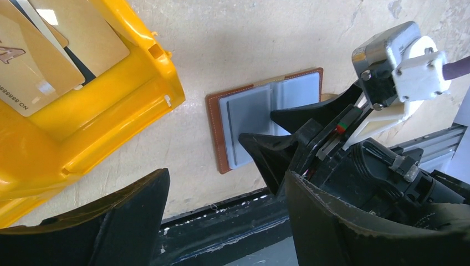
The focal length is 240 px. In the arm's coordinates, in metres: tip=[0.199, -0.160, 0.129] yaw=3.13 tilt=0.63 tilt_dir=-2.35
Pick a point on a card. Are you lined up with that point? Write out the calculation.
Card: pixel (40, 76)
Spot straight below the gripper: (176, 116)
Gap right in the picture ≈ -0.101 m
Gap up in the picture ≈ 0.050 m
Picture right, in the arm's axes = (cos(yaw), sin(yaw)) = (cos(3.13), sin(3.13)) = (-1.000, 0.012)
Picture up, in the arm's axes = (-sin(yaw), cos(yaw)) = (-0.012, -1.000)
Move = gap right * picture right + gap up * picture up = -0.101 * (-1.000, 0.012) + 0.050 * (-0.012, -1.000) = (0.100, -0.051) m
New position = tip + move = (0.199, -0.160) + (0.100, -0.051) = (0.299, -0.211) m
Distance to move = sqrt(0.100^2 + (-0.051)^2) = 0.112 m
Lined up (within 0.02 m)? 0.112 >= 0.02, so no
